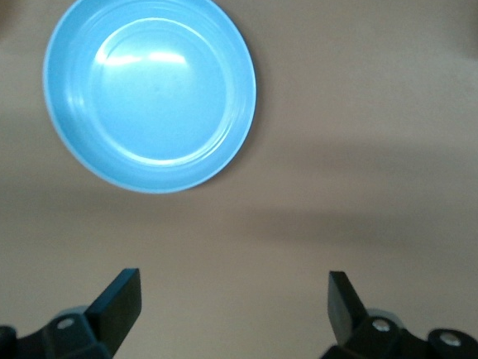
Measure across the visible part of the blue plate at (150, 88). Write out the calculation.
True size ≈ 19.8 cm
Edge pixels: (44, 84), (255, 84)
Apparent size = 255 - 44 = 211 px
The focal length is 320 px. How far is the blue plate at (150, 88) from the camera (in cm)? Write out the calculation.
Depth = focal length · true size / apparent size = 320 · 19.8 / 211 = 30.0 cm
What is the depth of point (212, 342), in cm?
39.0
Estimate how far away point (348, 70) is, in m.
0.32
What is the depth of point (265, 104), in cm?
32.8
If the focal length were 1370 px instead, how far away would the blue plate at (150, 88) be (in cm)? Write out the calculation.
Depth = focal length · true size / apparent size = 1370 · 19.8 / 211 = 128.6 cm
